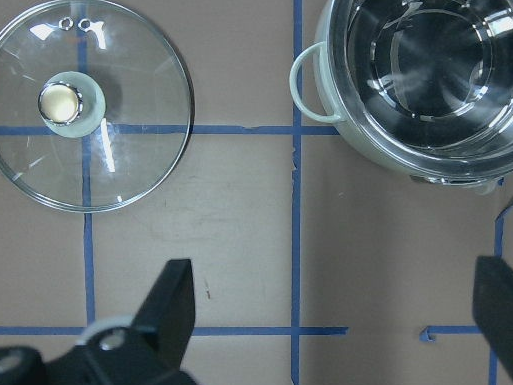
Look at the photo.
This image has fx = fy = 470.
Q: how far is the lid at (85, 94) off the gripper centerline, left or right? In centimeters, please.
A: 24 to the left
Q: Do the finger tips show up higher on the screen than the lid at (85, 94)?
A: no
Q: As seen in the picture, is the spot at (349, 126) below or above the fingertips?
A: above
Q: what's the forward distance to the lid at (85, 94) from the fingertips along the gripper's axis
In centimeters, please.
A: 33
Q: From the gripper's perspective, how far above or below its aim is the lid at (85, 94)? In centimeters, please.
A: 4 up
